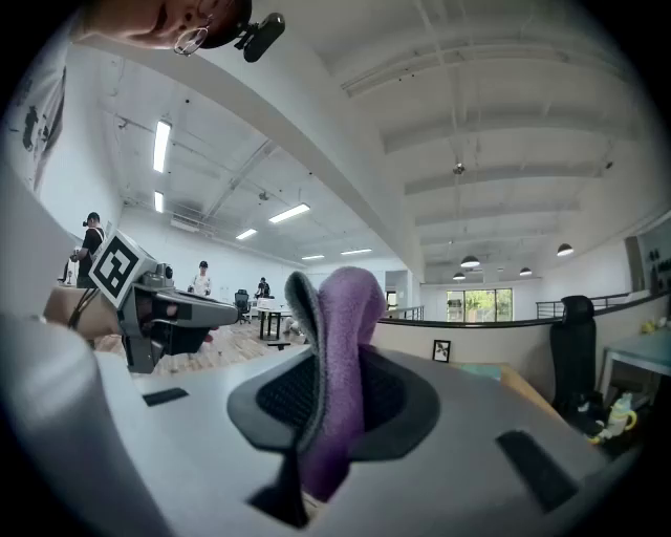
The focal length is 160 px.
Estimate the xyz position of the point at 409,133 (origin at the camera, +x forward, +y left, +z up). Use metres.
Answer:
(1.985, -1.207, 2.135)

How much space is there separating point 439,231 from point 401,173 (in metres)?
2.62

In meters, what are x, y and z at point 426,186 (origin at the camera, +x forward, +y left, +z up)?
(3.021, -2.029, 1.756)

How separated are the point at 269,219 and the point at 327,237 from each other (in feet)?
9.42

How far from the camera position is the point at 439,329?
94.6cm

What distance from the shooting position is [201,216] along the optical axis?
4.20m

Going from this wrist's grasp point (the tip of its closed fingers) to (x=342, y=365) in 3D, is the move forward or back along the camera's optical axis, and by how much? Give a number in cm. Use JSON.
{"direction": "back", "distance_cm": 2.4}

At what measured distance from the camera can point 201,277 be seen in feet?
8.42

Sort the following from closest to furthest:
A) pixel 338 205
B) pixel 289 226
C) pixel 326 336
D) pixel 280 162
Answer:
pixel 326 336, pixel 280 162, pixel 338 205, pixel 289 226

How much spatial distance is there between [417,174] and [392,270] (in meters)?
3.56

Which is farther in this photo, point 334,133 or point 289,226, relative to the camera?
point 289,226

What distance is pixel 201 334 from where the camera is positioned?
0.524 feet

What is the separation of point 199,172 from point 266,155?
1.80 metres

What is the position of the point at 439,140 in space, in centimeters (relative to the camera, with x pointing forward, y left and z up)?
(178.9, -161.8, 193.4)

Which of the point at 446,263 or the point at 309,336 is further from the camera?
the point at 446,263

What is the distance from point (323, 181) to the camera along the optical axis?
1.33m

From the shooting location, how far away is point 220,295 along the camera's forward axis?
189.91 inches

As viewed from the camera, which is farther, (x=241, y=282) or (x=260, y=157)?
(x=241, y=282)

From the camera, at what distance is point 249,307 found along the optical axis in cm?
514.6

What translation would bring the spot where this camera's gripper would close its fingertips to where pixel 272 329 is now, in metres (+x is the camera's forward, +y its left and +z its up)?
(4.086, 1.819, -1.830)

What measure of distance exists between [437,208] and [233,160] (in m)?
4.84

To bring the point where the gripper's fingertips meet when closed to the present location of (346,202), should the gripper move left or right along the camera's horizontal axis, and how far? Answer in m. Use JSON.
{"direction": "right", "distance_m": 0.128}

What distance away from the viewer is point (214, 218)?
15.014 ft

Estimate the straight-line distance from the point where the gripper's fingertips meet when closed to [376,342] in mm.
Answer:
1263

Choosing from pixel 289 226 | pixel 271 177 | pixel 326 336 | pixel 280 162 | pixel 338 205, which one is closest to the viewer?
pixel 326 336

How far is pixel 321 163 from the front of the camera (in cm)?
111.4

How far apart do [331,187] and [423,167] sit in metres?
2.45
